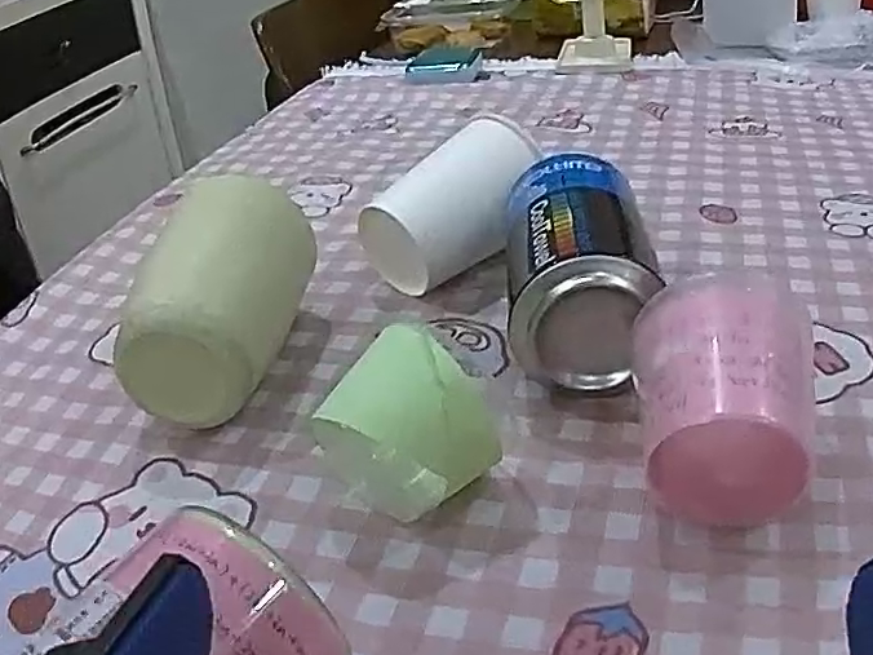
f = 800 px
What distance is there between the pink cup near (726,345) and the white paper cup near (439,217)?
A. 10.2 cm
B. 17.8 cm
B
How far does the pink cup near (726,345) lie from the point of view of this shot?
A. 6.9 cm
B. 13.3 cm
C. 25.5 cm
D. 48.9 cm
C
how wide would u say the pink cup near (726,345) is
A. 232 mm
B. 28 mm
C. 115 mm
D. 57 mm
D
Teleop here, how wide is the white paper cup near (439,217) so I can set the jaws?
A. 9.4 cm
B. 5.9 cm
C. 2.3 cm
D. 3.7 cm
B
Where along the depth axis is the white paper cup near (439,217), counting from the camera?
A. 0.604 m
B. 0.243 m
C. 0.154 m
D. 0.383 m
D
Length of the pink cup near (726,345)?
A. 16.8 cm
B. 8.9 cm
B
